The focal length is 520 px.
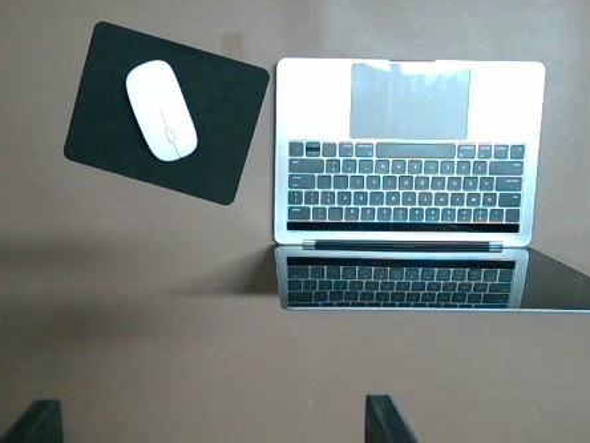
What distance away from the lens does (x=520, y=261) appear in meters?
0.568

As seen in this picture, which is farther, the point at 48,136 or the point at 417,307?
the point at 48,136

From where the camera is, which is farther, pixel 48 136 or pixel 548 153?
pixel 548 153

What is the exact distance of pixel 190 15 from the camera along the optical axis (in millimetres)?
565

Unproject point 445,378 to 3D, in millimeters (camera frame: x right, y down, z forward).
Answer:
(183, 192, 650)

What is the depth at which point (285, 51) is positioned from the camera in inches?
22.82

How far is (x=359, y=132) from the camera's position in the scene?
59.3cm

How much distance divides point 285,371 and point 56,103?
418 mm

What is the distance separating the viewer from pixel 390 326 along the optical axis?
0.635 metres

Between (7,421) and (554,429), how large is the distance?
26.90 inches

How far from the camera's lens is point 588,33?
1.981 ft

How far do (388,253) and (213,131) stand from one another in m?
0.242

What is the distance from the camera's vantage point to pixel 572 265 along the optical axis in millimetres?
641

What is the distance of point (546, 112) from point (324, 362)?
39.0cm

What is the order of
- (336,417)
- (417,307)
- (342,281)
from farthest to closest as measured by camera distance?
(336,417)
(342,281)
(417,307)

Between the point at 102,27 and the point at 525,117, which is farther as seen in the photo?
the point at 525,117

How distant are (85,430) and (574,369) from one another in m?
0.609

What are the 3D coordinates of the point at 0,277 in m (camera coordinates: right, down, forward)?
(-0.354, 0.068, 0.589)

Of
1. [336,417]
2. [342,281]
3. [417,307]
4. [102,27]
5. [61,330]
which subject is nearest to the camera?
[417,307]

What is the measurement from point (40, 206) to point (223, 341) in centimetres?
27.1

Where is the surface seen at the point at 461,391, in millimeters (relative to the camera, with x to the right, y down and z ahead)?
(204, 209, 654)

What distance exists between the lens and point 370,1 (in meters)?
0.579

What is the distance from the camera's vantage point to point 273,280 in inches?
24.28
